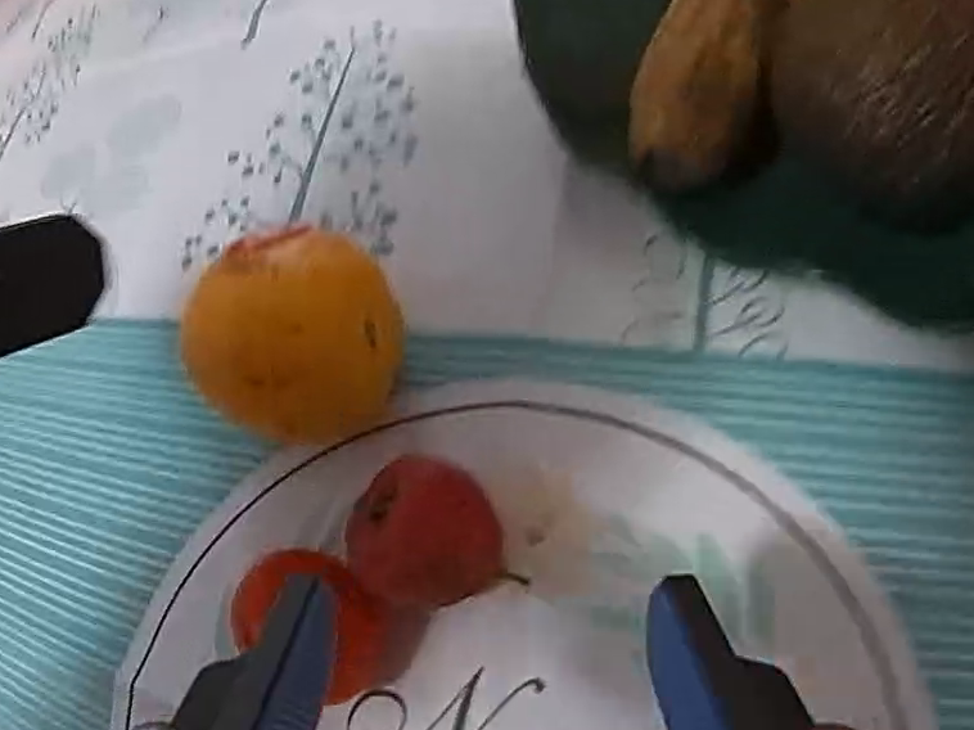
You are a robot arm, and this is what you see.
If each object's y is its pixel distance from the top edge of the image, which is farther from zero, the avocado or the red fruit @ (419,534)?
The red fruit
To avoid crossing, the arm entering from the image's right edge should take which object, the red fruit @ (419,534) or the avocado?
The avocado
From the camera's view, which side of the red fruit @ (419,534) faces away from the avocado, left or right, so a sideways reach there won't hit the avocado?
Left
